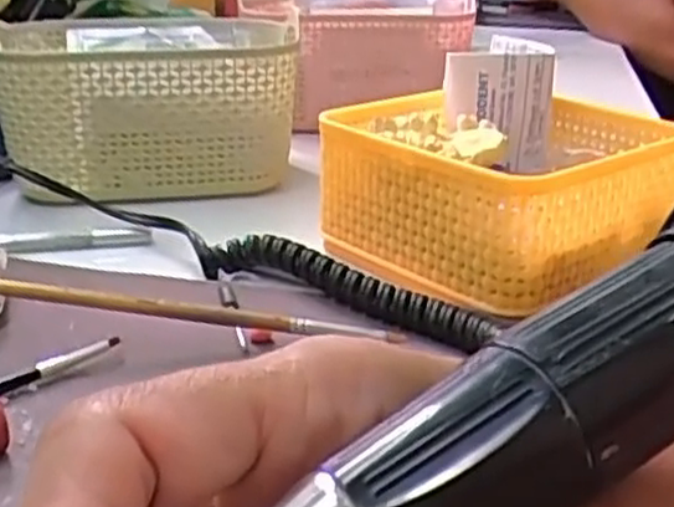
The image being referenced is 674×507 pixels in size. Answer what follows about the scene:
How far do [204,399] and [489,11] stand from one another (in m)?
1.278

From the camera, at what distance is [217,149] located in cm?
48.9

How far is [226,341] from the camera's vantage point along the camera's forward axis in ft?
1.117

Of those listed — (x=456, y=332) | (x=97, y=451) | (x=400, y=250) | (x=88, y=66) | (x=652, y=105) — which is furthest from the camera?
(x=652, y=105)

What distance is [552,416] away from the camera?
0.123 meters

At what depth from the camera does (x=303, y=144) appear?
622 mm

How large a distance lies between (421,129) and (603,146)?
10.1 centimetres

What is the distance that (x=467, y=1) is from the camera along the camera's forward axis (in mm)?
645

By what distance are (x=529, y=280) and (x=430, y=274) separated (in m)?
0.045

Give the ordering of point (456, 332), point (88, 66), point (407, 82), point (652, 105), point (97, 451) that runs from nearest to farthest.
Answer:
point (97, 451), point (456, 332), point (88, 66), point (407, 82), point (652, 105)

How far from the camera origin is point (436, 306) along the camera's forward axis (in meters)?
0.346

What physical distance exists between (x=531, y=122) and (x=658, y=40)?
2.181ft

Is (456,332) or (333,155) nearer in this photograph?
(456,332)

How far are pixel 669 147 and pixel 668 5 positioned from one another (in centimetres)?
71.9

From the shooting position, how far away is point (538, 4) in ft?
4.402

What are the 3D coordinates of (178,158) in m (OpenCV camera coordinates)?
(-0.086, -0.051, 0.487)

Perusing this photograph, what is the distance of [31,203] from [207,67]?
12.4 cm

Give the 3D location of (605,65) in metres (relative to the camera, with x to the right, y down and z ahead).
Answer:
(0.313, -0.220, 1.053)

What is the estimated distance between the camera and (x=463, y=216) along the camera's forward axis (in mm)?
360

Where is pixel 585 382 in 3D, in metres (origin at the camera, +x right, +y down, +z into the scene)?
(0.035, 0.018, 0.127)

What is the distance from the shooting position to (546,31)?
1.197 m

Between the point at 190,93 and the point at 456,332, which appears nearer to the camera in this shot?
the point at 456,332

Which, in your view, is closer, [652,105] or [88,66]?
[88,66]
